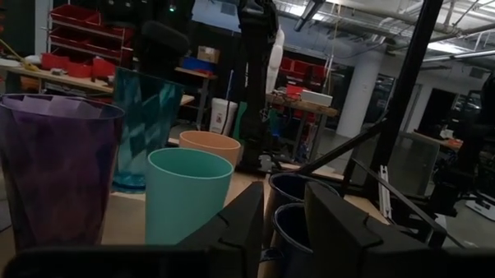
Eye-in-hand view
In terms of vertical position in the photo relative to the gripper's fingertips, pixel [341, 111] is further up.
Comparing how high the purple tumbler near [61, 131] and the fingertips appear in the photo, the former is higher.
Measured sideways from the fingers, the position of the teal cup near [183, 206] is 0.078 m to the left.
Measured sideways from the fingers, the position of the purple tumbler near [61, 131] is 0.166 m to the left.
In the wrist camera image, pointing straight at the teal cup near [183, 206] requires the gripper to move down.
